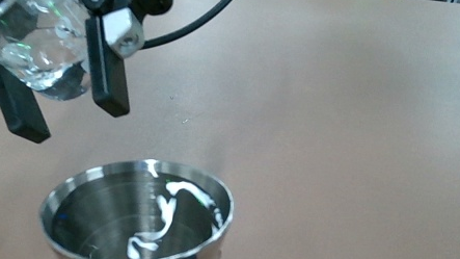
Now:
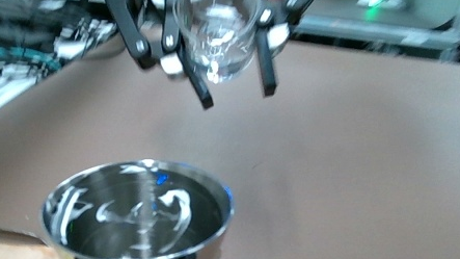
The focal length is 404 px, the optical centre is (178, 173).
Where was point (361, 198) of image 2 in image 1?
[309, 159]
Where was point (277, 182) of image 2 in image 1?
[209, 140]
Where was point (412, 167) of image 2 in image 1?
[381, 122]
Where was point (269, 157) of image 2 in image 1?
[208, 110]
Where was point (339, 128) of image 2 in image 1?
[303, 75]
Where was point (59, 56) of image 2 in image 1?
out of view
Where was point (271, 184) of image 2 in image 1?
[201, 143]
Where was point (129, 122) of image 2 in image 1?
hidden
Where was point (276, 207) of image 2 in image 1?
hidden
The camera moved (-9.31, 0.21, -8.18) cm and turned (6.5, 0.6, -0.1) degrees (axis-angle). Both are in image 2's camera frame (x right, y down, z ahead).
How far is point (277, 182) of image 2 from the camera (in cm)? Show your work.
Same point in image 1: (209, 140)
Lens distortion: small
With the camera's turn undone = (209, 140) rotated by (-6.5, -0.6, 0.1) degrees = (205, 186)
Disparity in x = 205 - 277 = -72 px
Pixels from centre = 205 - 178 = 27 px
Depth = (focal length * move right - pixels from centre * move ahead) / disparity = (404 * (-9.31) - 27 * (-8.18)) / (-72) = (-3761.24 - (-220.86)) / (-72) = -3540.38 / (-72) = 49.2 cm
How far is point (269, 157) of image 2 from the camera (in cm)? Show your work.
Same point in image 1: (208, 110)
Lens distortion: small
With the camera's turn undone = (208, 110) rotated by (-6.5, -0.6, 0.1) degrees = (204, 156)
Disparity in x = 204 - 269 = -65 px
Pixels from centre = 204 - 178 = 26 px
Depth = (focal length * move right - pixels from centre * move ahead) / disparity = (404 * (-9.31) - 26 * (-8.18)) / (-65) = (-3761.24 - (-212.68)) / (-65) = -3548.56 / (-65) = 54.6 cm
